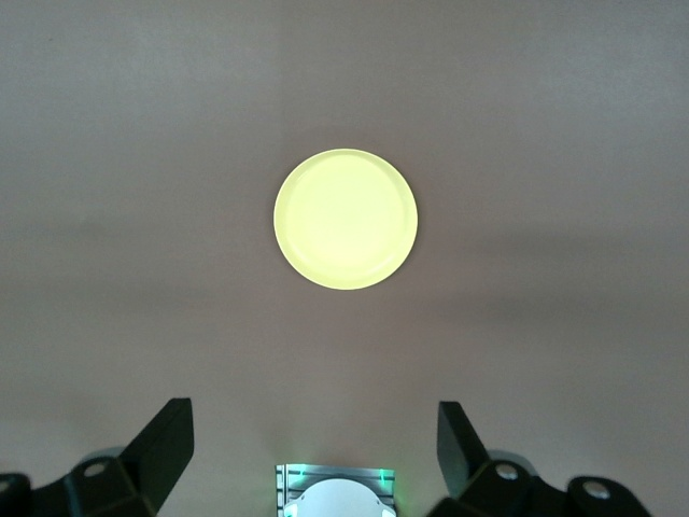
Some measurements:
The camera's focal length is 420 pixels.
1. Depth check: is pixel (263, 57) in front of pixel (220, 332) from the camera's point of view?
Yes
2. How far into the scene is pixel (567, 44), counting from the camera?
Approx. 48.2 centimeters
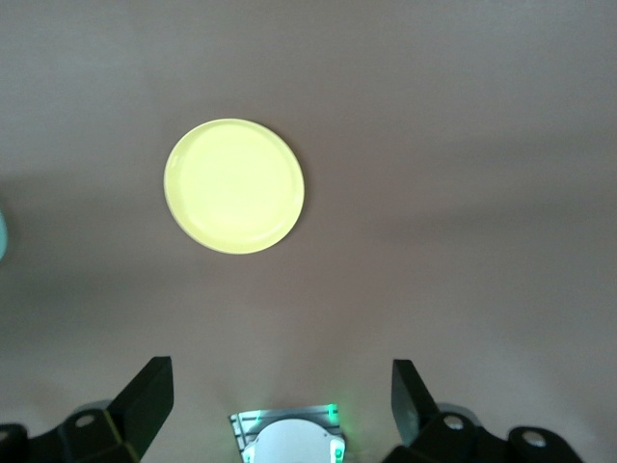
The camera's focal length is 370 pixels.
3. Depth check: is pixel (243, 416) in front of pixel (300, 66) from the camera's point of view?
No
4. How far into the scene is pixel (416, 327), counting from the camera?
Approx. 60.0 centimeters
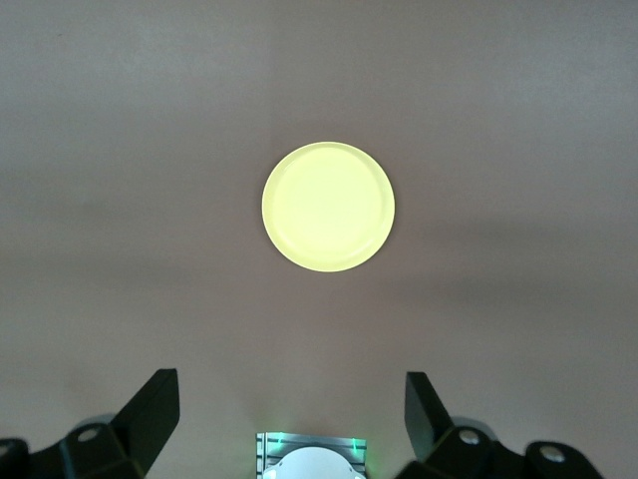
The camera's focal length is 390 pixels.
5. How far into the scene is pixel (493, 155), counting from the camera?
Approx. 52.6 centimeters
